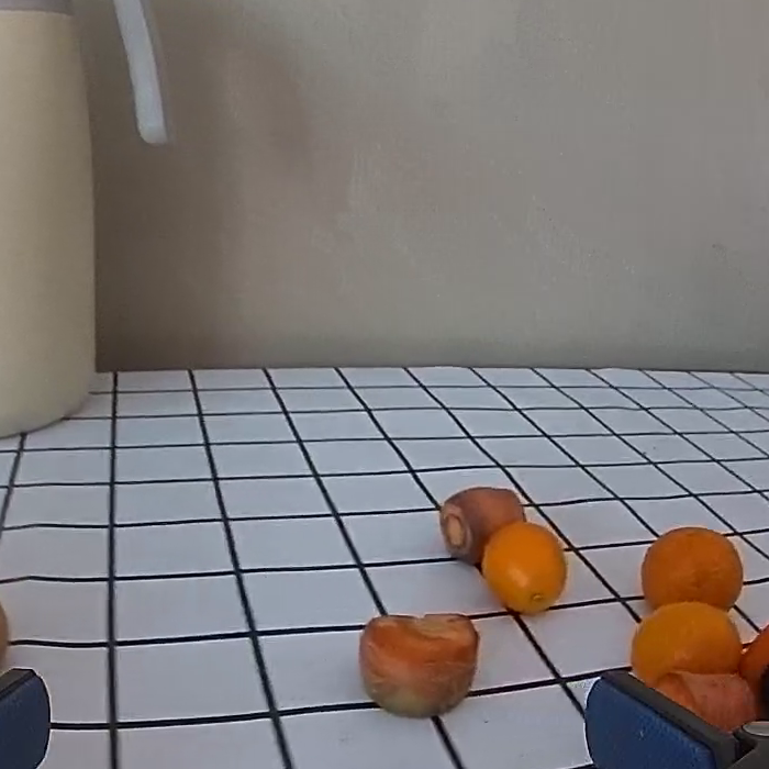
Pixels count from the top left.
Prompt: Planning a pinch grasp on the small brown fruit at (415, 660): how wide is it? I need it in meters. Reply in plain English.
Response: 0.034 meters, roughly.

Prompt: Looking at this photo, what's the depth of the small brown fruit at (415, 660)? I need it in meters. Reply in plain English.
Response: Maybe 0.234 meters.

